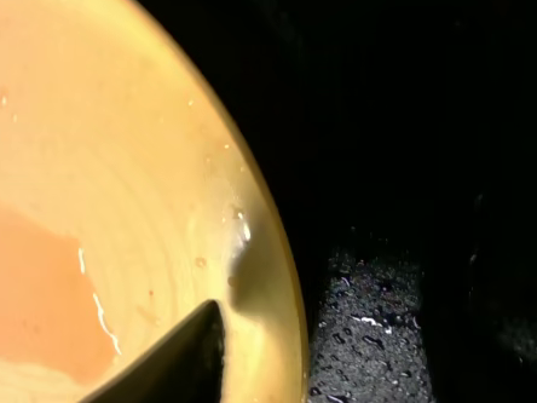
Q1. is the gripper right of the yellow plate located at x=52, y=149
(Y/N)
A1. Y.

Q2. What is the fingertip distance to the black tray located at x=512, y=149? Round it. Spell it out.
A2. Six centimetres.

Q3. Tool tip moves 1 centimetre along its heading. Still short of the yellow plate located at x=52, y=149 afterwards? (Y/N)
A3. Y.

